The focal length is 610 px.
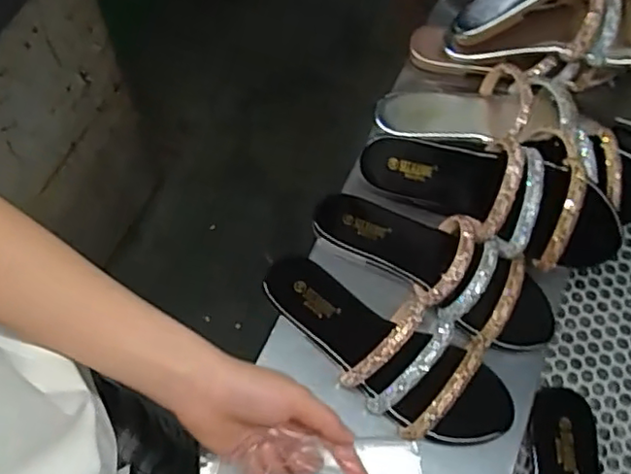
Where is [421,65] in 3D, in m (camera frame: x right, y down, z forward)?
(0.124, -0.200, 0.717)

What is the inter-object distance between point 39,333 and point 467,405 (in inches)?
13.66

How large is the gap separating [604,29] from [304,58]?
4.154 ft

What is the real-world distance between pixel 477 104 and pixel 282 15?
4.348 feet

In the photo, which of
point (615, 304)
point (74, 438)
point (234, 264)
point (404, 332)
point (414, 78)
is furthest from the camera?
point (234, 264)

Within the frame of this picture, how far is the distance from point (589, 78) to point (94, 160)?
0.926 m

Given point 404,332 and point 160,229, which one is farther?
point 160,229

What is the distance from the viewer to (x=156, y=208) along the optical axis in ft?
4.855

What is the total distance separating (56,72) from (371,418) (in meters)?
0.787

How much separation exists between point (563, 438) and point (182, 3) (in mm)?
1526

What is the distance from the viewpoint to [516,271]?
1.844 ft

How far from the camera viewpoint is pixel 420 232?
24.05 inches

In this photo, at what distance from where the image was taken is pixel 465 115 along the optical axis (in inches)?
26.16

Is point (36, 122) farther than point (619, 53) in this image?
Yes

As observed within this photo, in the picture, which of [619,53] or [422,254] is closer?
[422,254]

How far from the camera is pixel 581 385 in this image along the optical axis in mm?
585

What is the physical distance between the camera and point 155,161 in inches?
59.84

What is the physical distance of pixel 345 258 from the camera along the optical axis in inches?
24.09

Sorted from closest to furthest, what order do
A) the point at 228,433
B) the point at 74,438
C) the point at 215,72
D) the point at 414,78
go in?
the point at 74,438
the point at 228,433
the point at 414,78
the point at 215,72

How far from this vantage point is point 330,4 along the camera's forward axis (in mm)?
1828

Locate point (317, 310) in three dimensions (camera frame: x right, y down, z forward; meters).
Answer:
(0.002, 0.068, 0.566)

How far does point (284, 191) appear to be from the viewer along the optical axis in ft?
4.943

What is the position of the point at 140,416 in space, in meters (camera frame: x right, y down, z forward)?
(-0.188, 0.193, 0.660)
